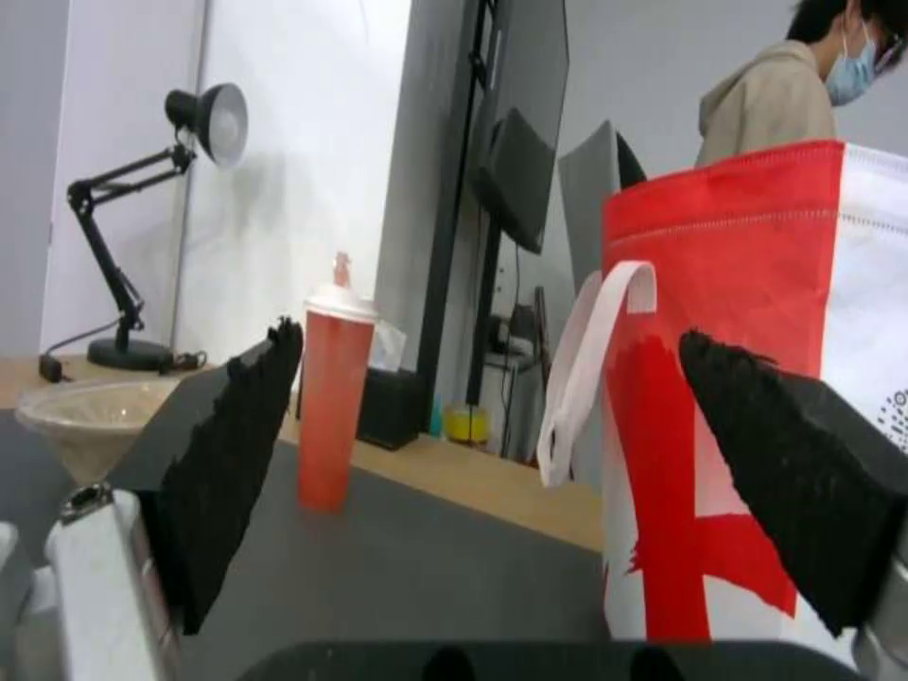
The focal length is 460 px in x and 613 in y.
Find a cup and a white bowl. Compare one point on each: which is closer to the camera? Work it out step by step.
Cup: at (339, 315), depth: about 50.3 cm
White bowl: at (86, 433), depth: about 40.6 cm
Depths: 40.6 < 50.3
Answer: white bowl
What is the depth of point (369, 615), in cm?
40.4
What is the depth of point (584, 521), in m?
0.69
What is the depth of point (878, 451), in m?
0.08
